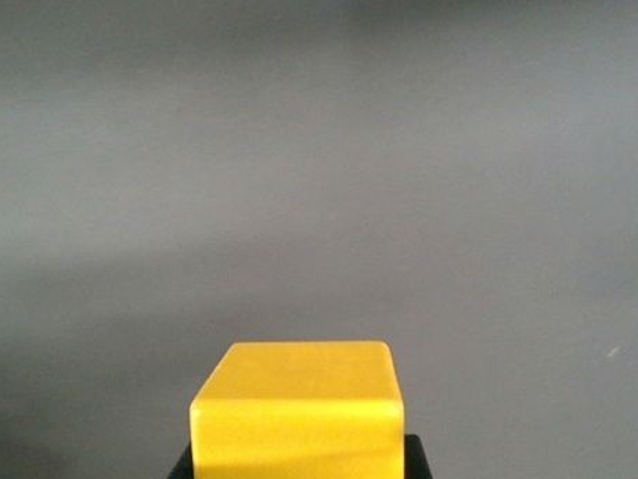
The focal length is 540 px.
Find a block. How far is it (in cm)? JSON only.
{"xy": [296, 422], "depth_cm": 11.9}
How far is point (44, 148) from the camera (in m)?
0.46
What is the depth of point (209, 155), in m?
0.46
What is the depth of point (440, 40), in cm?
41.9
